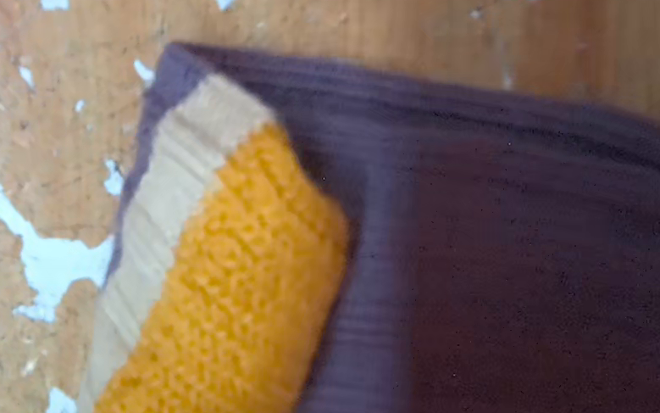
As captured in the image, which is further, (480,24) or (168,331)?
(480,24)

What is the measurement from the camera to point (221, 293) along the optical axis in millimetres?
78

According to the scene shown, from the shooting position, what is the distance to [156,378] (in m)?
0.08

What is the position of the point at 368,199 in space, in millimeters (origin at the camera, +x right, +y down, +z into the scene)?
(5, -1, 97)

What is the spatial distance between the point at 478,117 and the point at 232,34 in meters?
0.04

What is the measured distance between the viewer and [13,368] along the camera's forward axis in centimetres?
8.9

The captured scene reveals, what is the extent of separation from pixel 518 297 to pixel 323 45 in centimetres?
4.9

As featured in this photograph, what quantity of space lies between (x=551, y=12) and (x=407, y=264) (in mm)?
45

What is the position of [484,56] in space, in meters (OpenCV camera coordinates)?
(0.023, -0.023, 0.107)

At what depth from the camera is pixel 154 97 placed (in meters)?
0.09

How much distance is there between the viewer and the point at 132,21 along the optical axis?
0.09m

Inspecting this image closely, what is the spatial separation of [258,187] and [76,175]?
0.110ft

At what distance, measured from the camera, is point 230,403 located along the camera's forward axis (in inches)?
3.19

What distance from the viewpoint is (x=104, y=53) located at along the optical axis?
0.09m

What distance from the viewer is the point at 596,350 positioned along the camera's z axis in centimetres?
11.2

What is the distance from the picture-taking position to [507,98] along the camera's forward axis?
10.4 centimetres

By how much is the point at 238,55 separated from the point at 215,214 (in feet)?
0.10

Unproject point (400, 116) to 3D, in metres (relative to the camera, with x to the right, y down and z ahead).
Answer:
(0.009, -0.013, 0.099)
